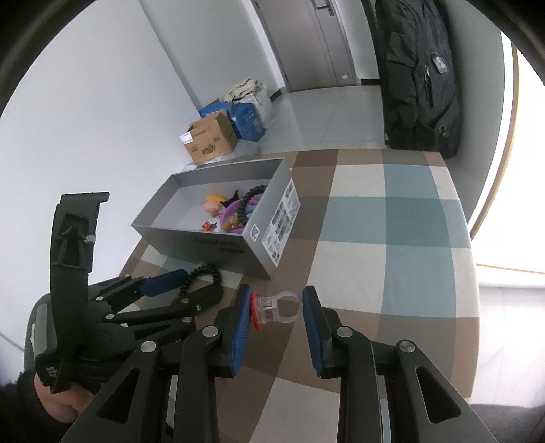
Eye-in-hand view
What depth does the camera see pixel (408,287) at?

approximately 136 millimetres

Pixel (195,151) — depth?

approximately 1074 millimetres

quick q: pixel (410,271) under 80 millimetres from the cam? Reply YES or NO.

NO

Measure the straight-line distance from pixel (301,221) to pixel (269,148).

approximately 1171 millimetres

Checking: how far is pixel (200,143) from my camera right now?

approximately 1036 millimetres

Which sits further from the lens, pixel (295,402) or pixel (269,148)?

pixel (269,148)

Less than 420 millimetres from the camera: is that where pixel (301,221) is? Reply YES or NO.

YES

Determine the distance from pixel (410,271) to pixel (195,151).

approximately 1214 millimetres

